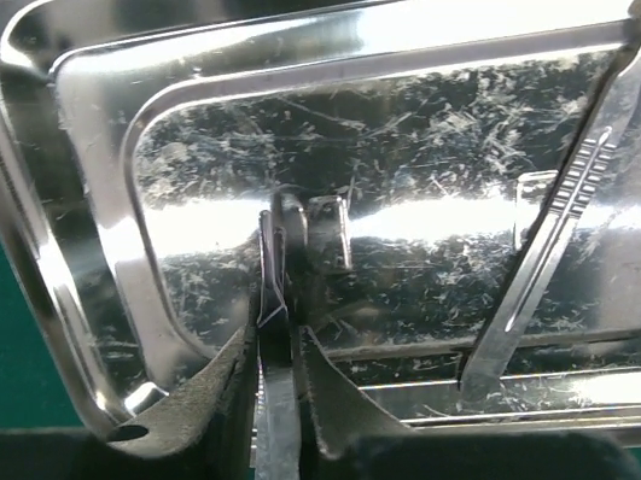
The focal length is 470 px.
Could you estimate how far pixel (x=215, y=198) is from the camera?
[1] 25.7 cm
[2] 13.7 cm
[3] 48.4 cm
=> 2
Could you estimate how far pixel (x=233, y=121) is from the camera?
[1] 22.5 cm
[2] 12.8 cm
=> 2
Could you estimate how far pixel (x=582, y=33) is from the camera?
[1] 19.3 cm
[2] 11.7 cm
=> 2
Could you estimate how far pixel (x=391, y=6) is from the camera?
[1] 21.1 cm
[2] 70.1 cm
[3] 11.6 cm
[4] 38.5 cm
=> 3
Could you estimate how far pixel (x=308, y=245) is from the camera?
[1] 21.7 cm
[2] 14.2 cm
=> 2
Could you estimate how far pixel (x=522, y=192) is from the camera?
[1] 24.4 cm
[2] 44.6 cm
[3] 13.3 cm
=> 3
